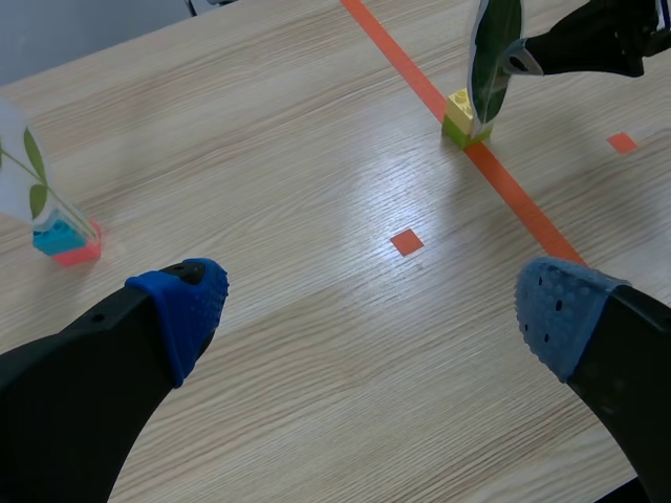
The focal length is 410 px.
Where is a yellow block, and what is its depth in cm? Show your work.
Location: (459, 112)
Edge pixels: (453, 93), (465, 134)
Size in pixels = √((465 - 453)² + (134 - 93)²) = 43 px
Physical size ≈ 3.6 cm
Depth = focal length · physical size / size in pixels = 410 · 3.6 / 43 = 34.3 cm
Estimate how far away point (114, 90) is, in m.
0.443
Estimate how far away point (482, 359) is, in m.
0.291
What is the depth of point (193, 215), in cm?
36.5
